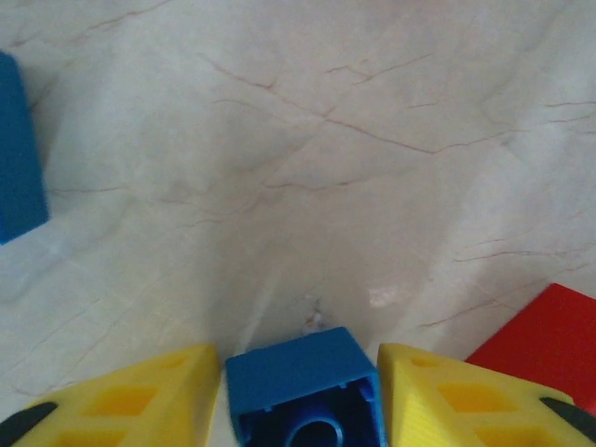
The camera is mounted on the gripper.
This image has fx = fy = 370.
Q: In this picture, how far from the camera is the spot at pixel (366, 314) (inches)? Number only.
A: 4
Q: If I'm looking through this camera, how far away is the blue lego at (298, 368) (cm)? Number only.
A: 8
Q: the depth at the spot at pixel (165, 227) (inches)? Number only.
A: 3
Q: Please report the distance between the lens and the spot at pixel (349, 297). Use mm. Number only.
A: 98
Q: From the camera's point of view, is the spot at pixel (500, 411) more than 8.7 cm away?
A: no
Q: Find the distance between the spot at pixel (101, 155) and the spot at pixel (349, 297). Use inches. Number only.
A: 3
